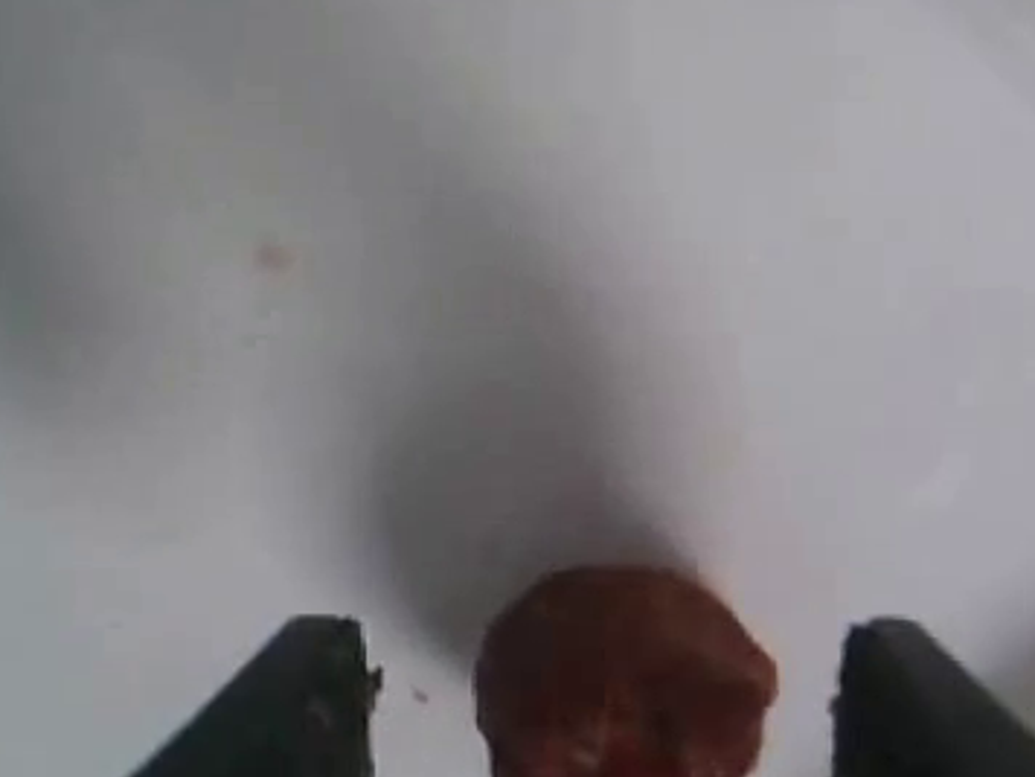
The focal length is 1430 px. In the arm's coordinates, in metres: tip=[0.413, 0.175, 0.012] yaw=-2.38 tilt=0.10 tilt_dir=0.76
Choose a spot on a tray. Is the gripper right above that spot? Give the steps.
Tray: pixel (550, 120)
Spot straight below the gripper: (611, 596)
Gap right in the image ≈ -0.008 m
Gap up in the image ≈ 0.044 m
Image right, in the arm's axes = (cos(yaw), sin(yaw)) = (cos(-2.38), sin(-2.38)) = (-0.724, -0.690)
Image up, in the arm's axes = (-sin(yaw), cos(yaw)) = (0.690, -0.724)
Move = gap right × image right + gap up × image up = -0.008 × (-0.724, -0.690) + 0.044 × (0.690, -0.724) = (0.036, -0.026) m
Target = tip + move = (0.413, 0.175) + (0.036, -0.026) = (0.449, 0.149) m
Distance to move = √(0.036² + (-0.026)²) = 0.044 m
Lined up (within 0.02 m)? 0.044 ≥ 0.02, so no
